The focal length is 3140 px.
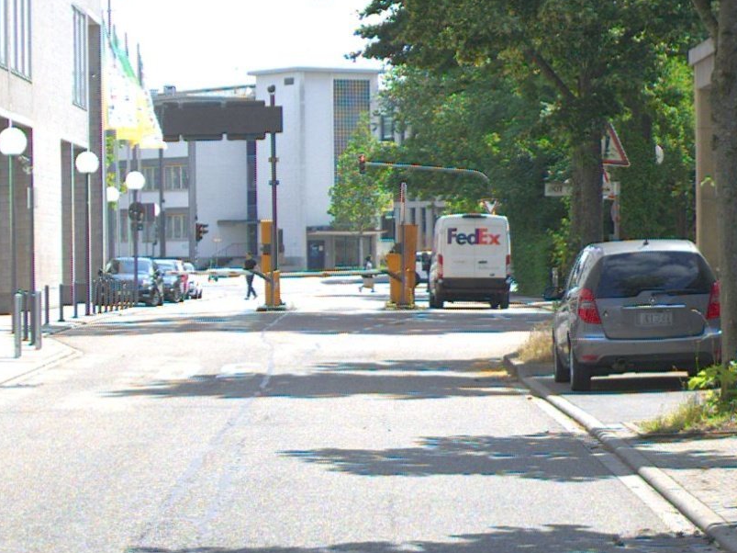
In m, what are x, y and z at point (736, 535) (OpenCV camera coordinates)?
(1.98, 1.38, 16.86)

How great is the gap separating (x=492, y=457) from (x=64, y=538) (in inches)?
266

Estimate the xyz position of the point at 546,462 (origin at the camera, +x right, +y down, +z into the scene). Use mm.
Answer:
(1293, 1338, 22779)

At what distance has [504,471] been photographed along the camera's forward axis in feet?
71.8

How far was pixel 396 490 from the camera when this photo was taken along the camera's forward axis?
20.2 meters

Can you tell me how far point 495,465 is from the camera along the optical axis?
73.3 ft

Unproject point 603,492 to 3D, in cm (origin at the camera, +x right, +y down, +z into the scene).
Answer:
(151, 137, 2013)

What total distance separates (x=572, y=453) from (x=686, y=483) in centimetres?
331

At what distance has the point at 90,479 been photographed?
69.6 ft

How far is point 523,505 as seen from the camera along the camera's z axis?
19.0 meters

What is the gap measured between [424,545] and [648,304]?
16875 mm

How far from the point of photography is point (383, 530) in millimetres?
17473

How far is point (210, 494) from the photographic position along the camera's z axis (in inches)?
770

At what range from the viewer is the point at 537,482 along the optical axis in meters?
20.6

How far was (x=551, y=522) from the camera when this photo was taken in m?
18.0
